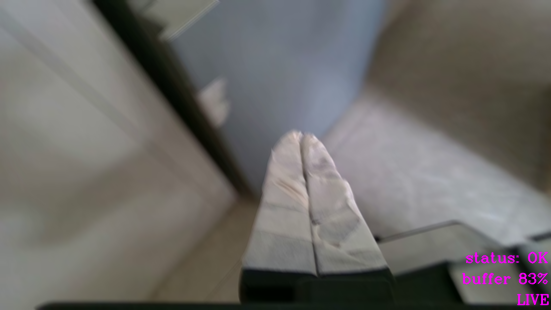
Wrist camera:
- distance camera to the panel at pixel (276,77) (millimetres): 509
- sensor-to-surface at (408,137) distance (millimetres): 1042
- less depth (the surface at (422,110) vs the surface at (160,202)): surface at (160,202)
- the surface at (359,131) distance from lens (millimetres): 1067
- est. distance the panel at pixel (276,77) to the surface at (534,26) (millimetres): 1343
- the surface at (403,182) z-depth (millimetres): 981
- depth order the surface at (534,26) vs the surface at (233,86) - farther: surface at (534,26)
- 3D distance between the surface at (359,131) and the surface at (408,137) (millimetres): 181
